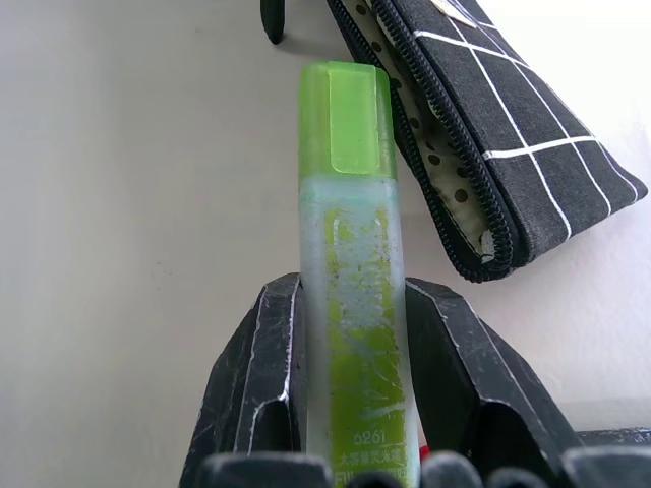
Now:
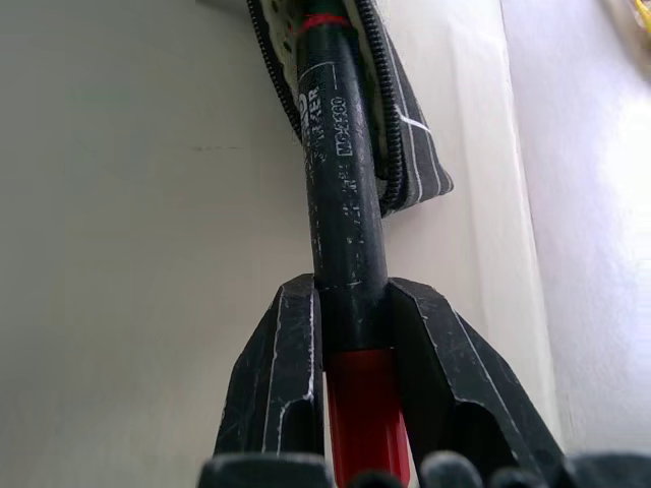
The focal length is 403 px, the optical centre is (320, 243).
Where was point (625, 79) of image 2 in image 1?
out of view
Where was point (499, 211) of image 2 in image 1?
out of view
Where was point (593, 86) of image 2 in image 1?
out of view
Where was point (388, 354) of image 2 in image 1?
on the gripper
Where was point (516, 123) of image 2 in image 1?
out of view
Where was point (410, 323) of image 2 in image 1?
on the gripper
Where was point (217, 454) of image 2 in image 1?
on the gripper
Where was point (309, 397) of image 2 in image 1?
on the gripper
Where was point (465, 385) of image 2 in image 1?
on the gripper
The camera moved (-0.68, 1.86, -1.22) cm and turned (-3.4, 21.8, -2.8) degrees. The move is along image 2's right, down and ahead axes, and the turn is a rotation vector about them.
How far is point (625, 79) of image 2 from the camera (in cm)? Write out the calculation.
In image 1: out of view, so can't triangulate
Depth: about 34.7 cm
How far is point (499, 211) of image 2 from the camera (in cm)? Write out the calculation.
In image 1: out of view, so can't triangulate
Depth: about 24.8 cm
